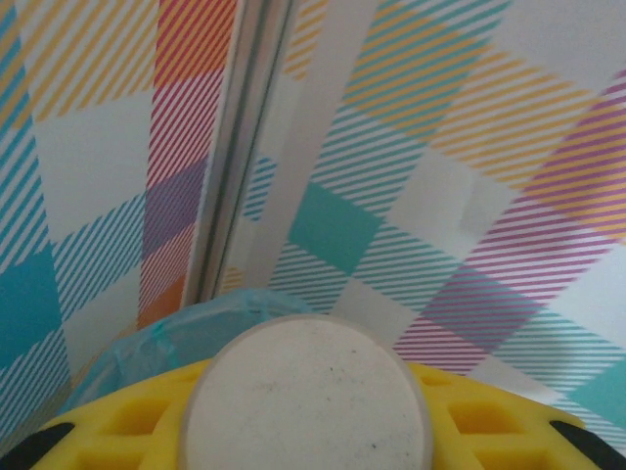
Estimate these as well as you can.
<question>What's the 3D distance the spot at (448, 272) to the spot at (40, 372)?</question>
<answer>Around 0.376 m, point to point.</answer>
<question>Say which is more distant from the camera: the spot at (448, 272) or the spot at (40, 372).</question>
<answer>the spot at (448, 272)</answer>
<question>What distance is the spot at (421, 83) from the camera at?</question>
<answer>Its depth is about 0.312 m.</answer>
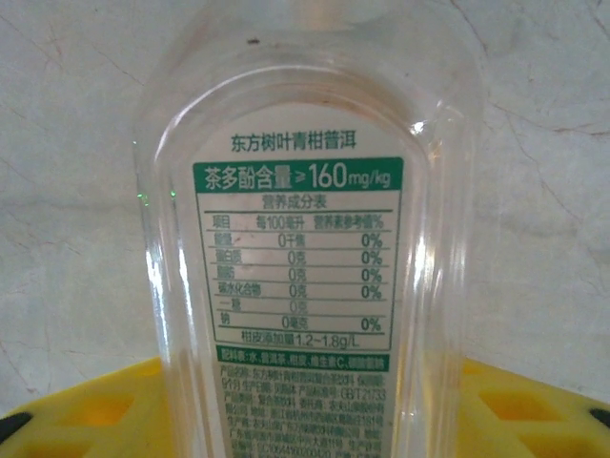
<question>What's the 3D distance the spot at (199, 69) to the spot at (437, 82)?</question>
<answer>Around 0.065 m, point to point.</answer>
<question>Say which is more distant from the camera: the spot at (71, 173) or the spot at (251, 23).</question>
<answer>the spot at (71, 173)</answer>
<question>What distance is the spot at (199, 69) from the camera at?</question>
<answer>Its depth is about 0.106 m.</answer>
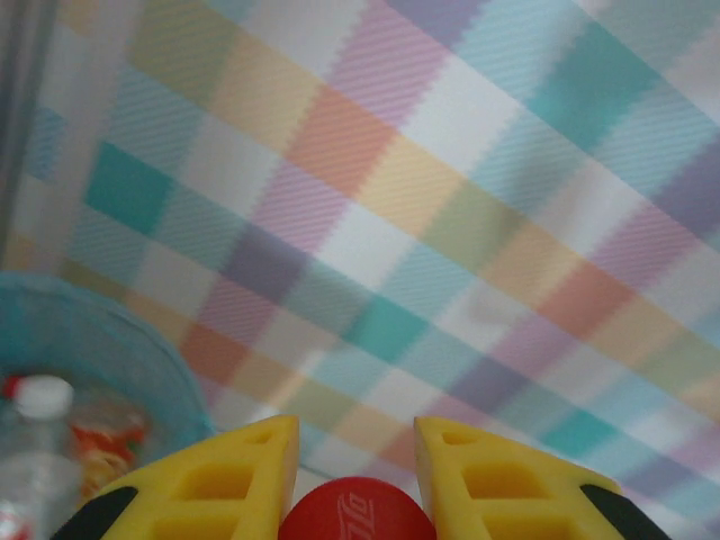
<question>What's the 3D distance the spot at (707, 289) to the spot at (74, 81)?</question>
<answer>Around 0.732 m, point to point.</answer>
<question>Say which is more distant from the camera: the spot at (241, 34) or the spot at (707, 289).</question>
<answer>the spot at (707, 289)</answer>
<question>What distance is the spot at (636, 361) from the camera at?</question>
<answer>Its depth is about 0.578 m.</answer>
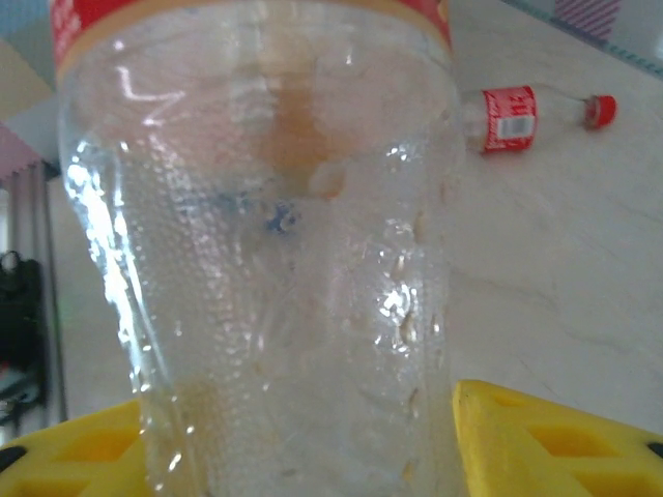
<question>What's the 3D distance the spot at (28, 63) to the spot at (570, 286)?</question>
<answer>Around 0.705 m, point to point.</answer>
<question>Say which is more distant from the camera: the spot at (479, 312) or the spot at (500, 390).</question>
<answer>the spot at (479, 312)</answer>
<question>What distance is the spot at (477, 112) from the camera at?</question>
<answer>Its depth is about 0.401 m.</answer>
